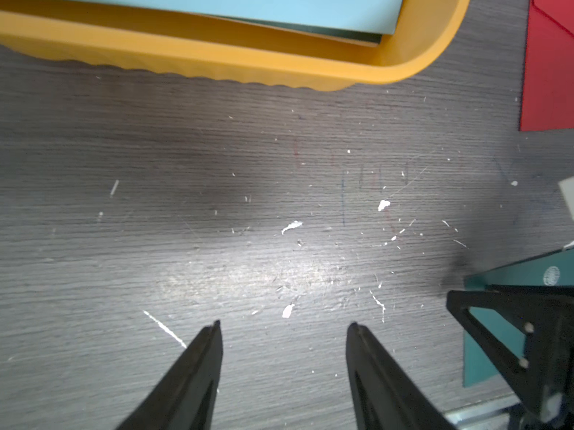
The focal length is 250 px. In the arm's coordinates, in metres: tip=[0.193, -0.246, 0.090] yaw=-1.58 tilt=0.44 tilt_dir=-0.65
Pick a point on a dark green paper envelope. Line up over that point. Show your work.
Dark green paper envelope: pixel (523, 272)
Spot straight below the gripper: (247, 268)
Error right in the image ~ 0.266 m
Error up in the image ~ -0.031 m
Image right, in the arm's axes = (cos(yaw), sin(yaw)) = (cos(-1.58), sin(-1.58)) = (-0.009, -1.000)
Image up, in the arm's axes = (-sin(yaw), cos(yaw)) = (1.000, -0.009)
Move = error right * image right + error up * image up = 0.266 * (-0.009, -1.000) + (-0.031) * (1.000, -0.009) = (-0.033, -0.266) m
Target = tip + move = (0.193, -0.246) + (-0.033, -0.266) = (0.160, -0.512) m
Distance to move = sqrt((-0.033)**2 + (-0.266)**2) = 0.268 m
Already lined up (within 0.02 m)? 0.268 >= 0.02, so no
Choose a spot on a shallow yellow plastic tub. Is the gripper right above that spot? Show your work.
Shallow yellow plastic tub: pixel (157, 41)
Spot straight below the gripper: (247, 268)
Error right in the image ~ -0.039 m
Error up in the image ~ 0.104 m
Image right, in the arm's axes = (cos(yaw), sin(yaw)) = (cos(-1.58), sin(-1.58)) = (-0.009, -1.000)
Image up, in the arm's axes = (-sin(yaw), cos(yaw)) = (1.000, -0.009)
Move = error right * image right + error up * image up = -0.039 * (-0.009, -1.000) + 0.104 * (1.000, -0.009) = (0.104, 0.038) m
Target = tip + move = (0.193, -0.246) + (0.104, 0.038) = (0.297, -0.208) m
Distance to move = sqrt(0.104**2 + 0.038**2) = 0.111 m
Lined up (within 0.02 m)? 0.111 >= 0.02, so no
